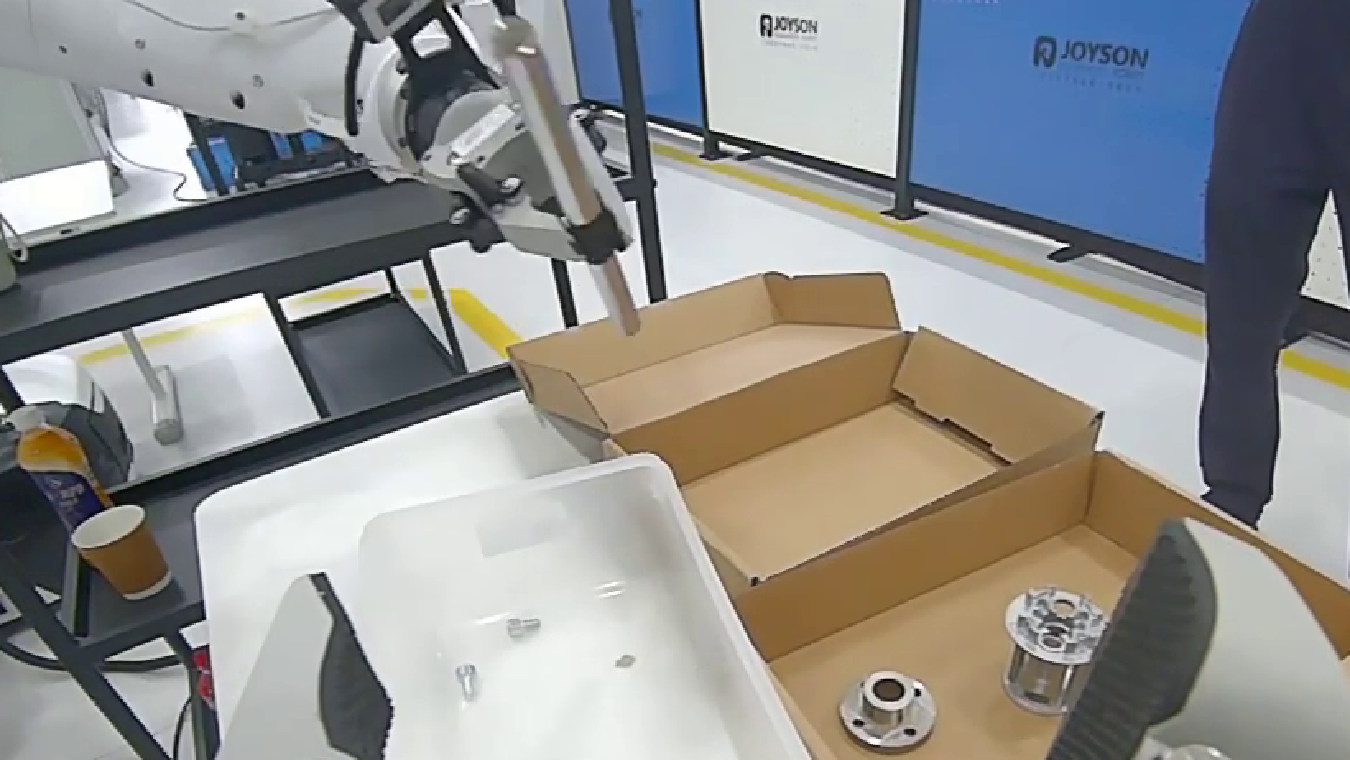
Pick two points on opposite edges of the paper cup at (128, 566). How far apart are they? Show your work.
Real span ≈ 11.0 cm
Opposite edges: (101, 512), (143, 597)
Span in the image = √((143 - 101)² + (597 - 512)²) = 95 px
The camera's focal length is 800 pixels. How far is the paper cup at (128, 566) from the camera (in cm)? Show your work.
Distance from the camera = focal length · real span / span in the image = 800 · 11.0 / 95 = 92.6 cm
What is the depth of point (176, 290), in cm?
74.0
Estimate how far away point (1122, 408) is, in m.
1.832
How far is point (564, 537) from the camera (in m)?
0.543
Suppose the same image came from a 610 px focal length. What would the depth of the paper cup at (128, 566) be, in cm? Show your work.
Distance from the camera = focal length · real span / span in the image = 610 · 11.0 / 95 = 70.6 cm
